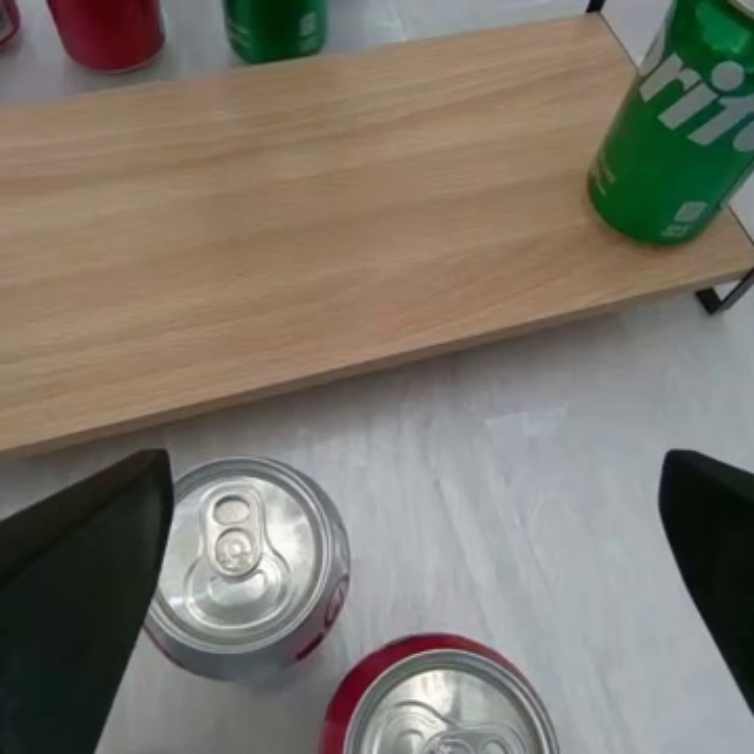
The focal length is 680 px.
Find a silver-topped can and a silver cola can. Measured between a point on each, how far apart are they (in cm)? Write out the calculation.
Silver-topped can: at (432, 698), depth ≈ 17.8 cm
Silver cola can: at (256, 574), depth ≈ 18.6 cm
Offset across the image ≈ 5.6 cm
Depth offset = 18.6 - 17.8 = 0.8 cm
Distance = √(offset across the image² + depth offset²) = √(5.6² + 0.8²) = 5.7 cm
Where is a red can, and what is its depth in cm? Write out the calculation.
Position in the image: (101, 49)
Edges: (61, 36), (164, 36)
Size in the image = 164 - 61 = 103 px
Actual size ≈ 6.1 cm
Distance = focal length × actual size / size in the image = 680 × 6.1 / 103 = 40.3 cm
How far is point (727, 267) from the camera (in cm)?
33.1
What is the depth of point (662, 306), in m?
0.378
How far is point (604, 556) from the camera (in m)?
0.311
